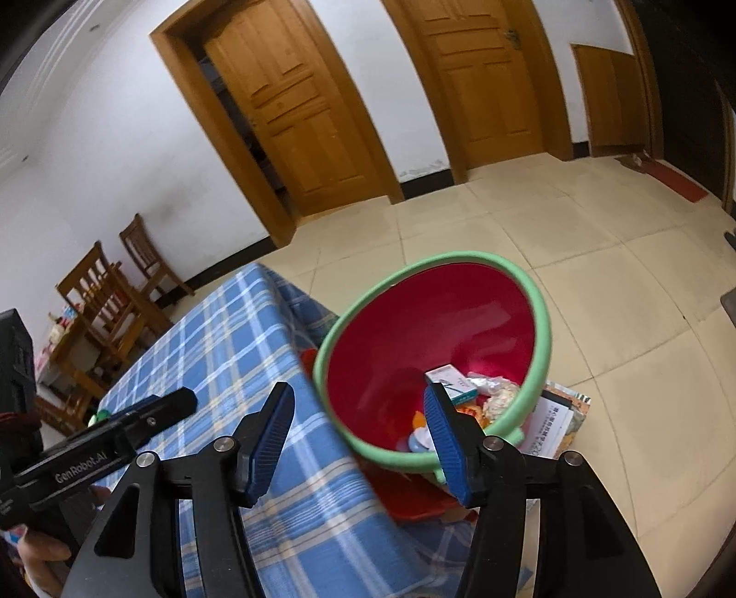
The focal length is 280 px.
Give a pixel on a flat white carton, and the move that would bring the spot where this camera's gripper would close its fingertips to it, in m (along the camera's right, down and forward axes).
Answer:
[451, 380], offset (0.141, 0.067, 0.299)

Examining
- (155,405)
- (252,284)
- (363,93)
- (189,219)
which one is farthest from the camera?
(189,219)

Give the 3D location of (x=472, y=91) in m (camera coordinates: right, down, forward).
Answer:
(0.740, -1.491, 1.355)

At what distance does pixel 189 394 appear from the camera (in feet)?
0.492

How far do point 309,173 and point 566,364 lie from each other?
2042 mm

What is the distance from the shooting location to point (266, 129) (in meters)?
1.724

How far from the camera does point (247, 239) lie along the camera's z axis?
1993mm

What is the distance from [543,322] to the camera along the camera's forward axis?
203mm

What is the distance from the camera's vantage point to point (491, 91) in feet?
4.386

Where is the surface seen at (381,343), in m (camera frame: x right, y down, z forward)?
(0.027, 0.039, 0.392)

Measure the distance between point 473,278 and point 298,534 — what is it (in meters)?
0.314

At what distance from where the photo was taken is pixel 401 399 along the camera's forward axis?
0.438 metres

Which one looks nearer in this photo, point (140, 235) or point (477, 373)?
point (477, 373)

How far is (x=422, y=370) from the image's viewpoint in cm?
45.5

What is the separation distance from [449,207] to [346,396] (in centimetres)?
145.6

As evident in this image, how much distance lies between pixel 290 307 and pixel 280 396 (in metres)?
0.500

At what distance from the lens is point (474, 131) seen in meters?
1.561

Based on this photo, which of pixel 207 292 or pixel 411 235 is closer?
pixel 411 235
